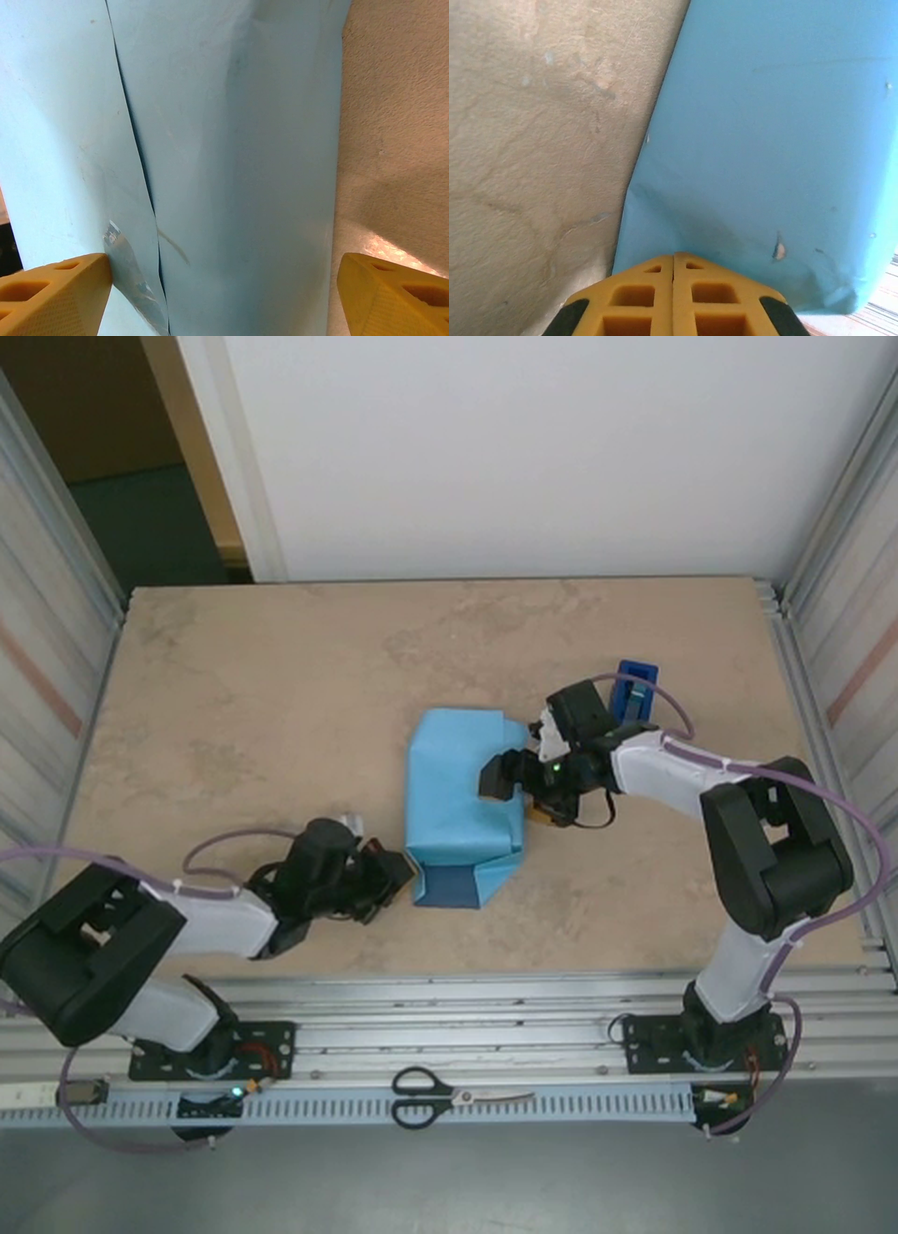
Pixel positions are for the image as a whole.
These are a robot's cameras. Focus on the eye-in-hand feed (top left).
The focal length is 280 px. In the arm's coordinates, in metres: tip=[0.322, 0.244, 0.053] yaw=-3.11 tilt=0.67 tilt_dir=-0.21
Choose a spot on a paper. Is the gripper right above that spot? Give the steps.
Paper: at (231, 139)
Going straight down, the gripper lands at: (224, 265)
Error right in the image ~ 0.005 m
Error up in the image ~ 0.046 m
Image right, in the arm's axes = (cos(yaw), sin(yaw)) = (cos(-3.11), sin(-3.11)) = (-1.000, -0.032)
Image up, in the arm's axes = (-sin(yaw), cos(yaw)) = (0.032, -1.000)
Move = error right * image right + error up * image up = 0.005 * (-1.000, -0.032) + 0.046 * (0.032, -1.000) = (-0.004, -0.046) m
Goal = tip + move = (0.322, 0.244) + (-0.004, -0.046) = (0.318, 0.198) m
Distance to move = sqrt((-0.004)**2 + (-0.046)**2) = 0.046 m
Lined up (within 0.02 m)? 0.046 >= 0.02, so no
